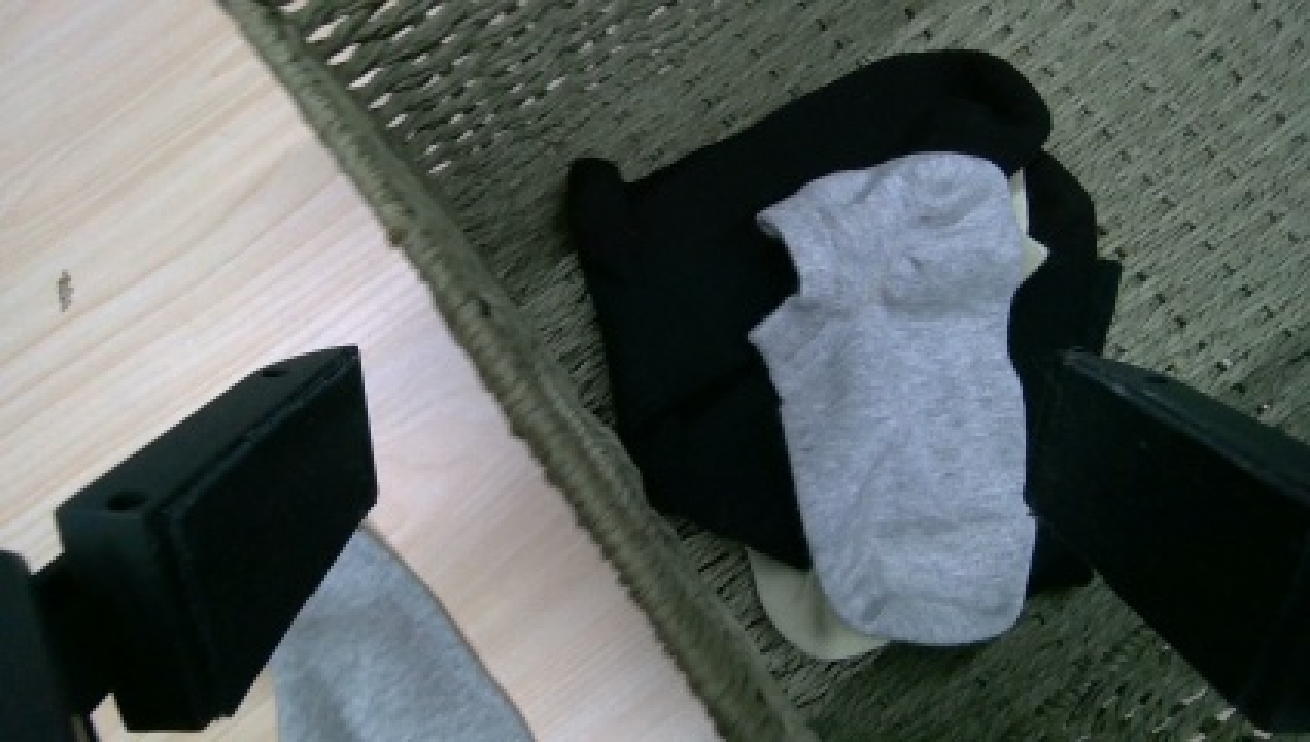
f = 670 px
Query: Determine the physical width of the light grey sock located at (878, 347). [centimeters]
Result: Around 6.9 cm across.
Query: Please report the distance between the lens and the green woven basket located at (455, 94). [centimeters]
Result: Close to 19.7 cm.
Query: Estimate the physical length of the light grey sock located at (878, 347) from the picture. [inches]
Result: I'd say 5.1 in.
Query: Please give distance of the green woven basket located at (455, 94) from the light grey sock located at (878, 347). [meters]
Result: Somewhere around 0.145 m.
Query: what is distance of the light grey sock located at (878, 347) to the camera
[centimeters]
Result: About 19.3 cm.
